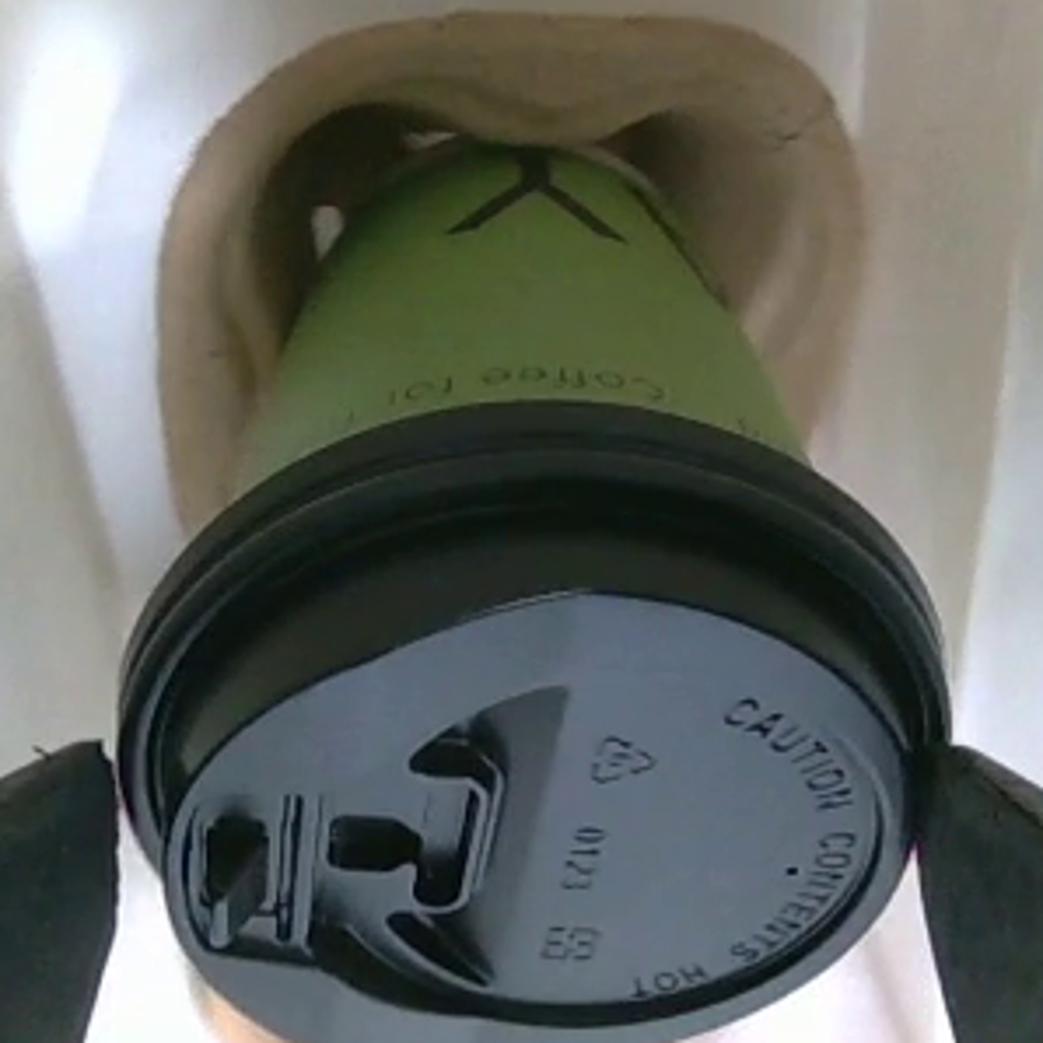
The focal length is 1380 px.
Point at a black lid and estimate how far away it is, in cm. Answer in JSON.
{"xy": [530, 715], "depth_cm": 12.4}
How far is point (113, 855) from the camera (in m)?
0.146
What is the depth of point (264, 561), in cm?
12.6
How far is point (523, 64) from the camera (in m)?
0.195
